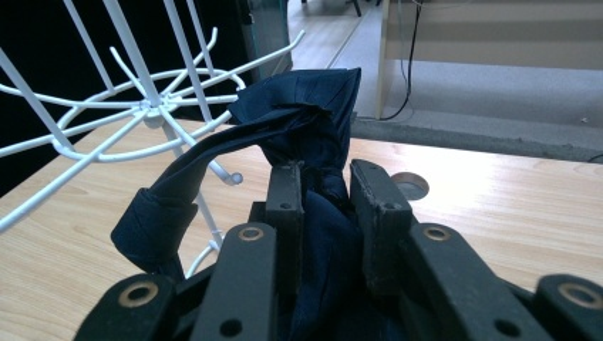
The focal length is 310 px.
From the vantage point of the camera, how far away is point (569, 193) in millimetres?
345

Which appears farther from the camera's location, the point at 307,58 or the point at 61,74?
the point at 307,58

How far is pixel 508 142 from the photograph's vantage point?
1360mm

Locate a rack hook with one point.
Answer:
(229, 175)

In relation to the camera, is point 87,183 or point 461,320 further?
point 87,183

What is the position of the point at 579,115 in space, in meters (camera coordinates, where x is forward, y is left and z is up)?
(1.441, -1.308, 0.256)

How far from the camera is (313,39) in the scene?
253.3 centimetres

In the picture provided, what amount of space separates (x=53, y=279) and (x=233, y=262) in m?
0.38

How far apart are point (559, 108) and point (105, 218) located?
1.91 metres

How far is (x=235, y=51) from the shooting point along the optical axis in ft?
4.58

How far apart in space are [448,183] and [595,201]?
14.8 cm

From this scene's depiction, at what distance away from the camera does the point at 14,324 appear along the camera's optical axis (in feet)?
0.97

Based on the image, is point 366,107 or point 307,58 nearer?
point 366,107

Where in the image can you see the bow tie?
(313, 121)

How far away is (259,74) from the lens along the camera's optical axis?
1.59 metres

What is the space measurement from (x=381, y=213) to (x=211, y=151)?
0.05 meters

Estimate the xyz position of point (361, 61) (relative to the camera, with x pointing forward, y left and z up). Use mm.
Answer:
(2110, -417, 742)

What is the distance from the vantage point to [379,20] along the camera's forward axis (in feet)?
8.86

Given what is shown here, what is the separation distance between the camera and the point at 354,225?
0.09 metres
